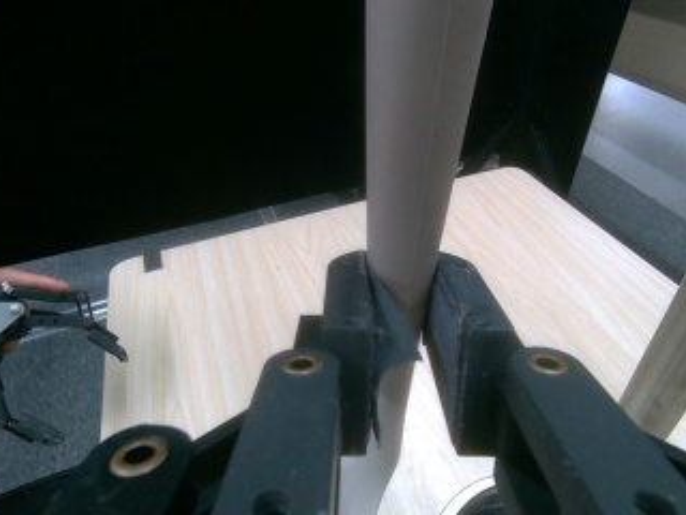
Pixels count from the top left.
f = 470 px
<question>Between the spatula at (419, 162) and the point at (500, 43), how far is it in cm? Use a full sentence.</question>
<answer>Measured point to point, the point at (500, 43) and the spatula at (419, 162) are 150.4 centimeters apart.</answer>
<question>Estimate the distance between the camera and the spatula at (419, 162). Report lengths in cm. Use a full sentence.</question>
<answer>The picture puts the spatula at (419, 162) at a depth of 7.2 centimeters.</answer>
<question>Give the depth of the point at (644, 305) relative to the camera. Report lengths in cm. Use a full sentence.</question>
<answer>The distance from the camera to the point at (644, 305) is 49.0 centimeters.</answer>
